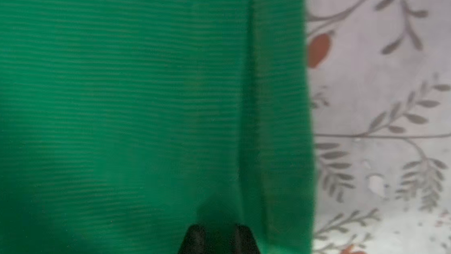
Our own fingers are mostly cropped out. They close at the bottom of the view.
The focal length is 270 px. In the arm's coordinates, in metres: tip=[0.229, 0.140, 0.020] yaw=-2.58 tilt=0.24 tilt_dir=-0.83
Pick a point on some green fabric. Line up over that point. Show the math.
Green fabric: pixel (73, 99)
Spot straight below the gripper: (217, 233)
Gap right in the image ≈ -0.045 m
Gap up in the image ≈ 0.047 m
Image right, in the arm's axes = (cos(yaw), sin(yaw)) = (cos(-2.58), sin(-2.58)) = (-0.846, -0.533)
Image up, in the arm's axes = (-sin(yaw), cos(yaw)) = (0.533, -0.846)
Move = gap right × image right + gap up × image up = -0.045 × (-0.846, -0.533) + 0.047 × (0.533, -0.846) = (0.063, -0.016) m
Goal = tip + move = (0.229, 0.140) + (0.063, -0.016) = (0.292, 0.124) m
Length of the move = √(0.063² + (-0.016)²) = 0.065 m
Lined up to begin with (within 0.02 m)? 0.065 ≥ 0.02, so no
